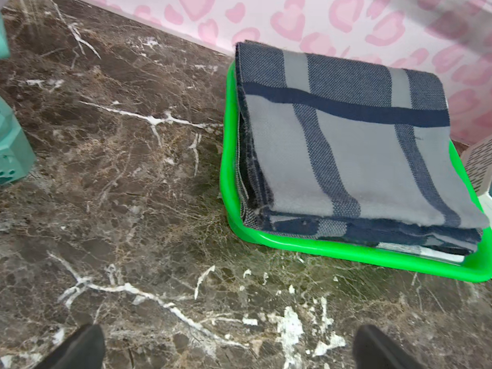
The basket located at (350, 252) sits 220 mm from the gripper's fingertips.
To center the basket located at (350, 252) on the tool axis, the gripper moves 125 mm right and 94 mm down.
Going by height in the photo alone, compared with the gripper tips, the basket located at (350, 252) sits higher.
